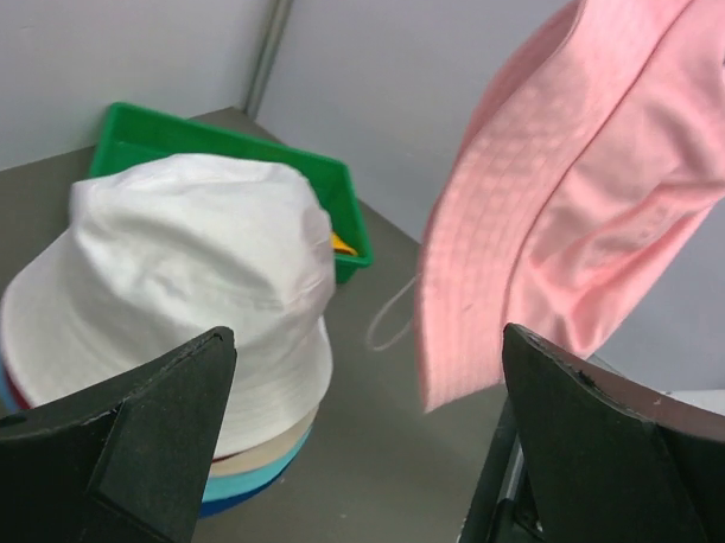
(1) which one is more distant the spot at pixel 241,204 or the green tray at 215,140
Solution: green tray at 215,140
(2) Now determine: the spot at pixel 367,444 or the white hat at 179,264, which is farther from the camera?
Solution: spot at pixel 367,444
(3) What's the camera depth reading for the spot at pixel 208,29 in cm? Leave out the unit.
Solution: 73.1
